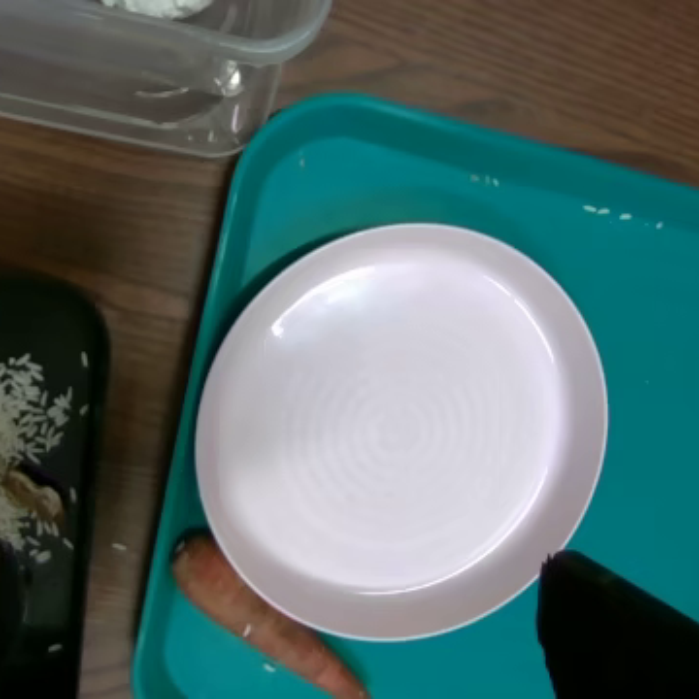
Q1. Does the TCP fall short of the white plate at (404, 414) after 4.2in along its heading? True or false?
A1. True

Q2. Forward gap along the approach axis between gripper tips and the black tray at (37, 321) in inches?
A2. Around 6.5in

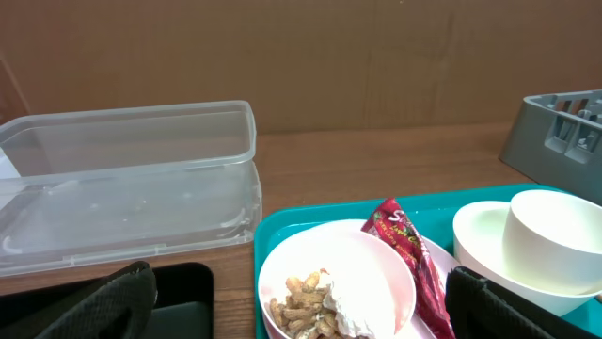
Q3. Does the TCP fall short of the white dish at (480, 219) after 3.3in along its heading? True or false?
A3. True

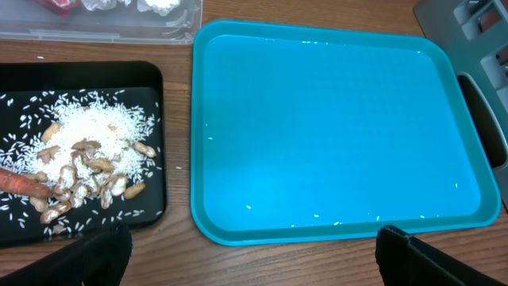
Q4. Does the TCP fall short of the black tray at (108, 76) after 5in along its heading? True or false?
A4. True

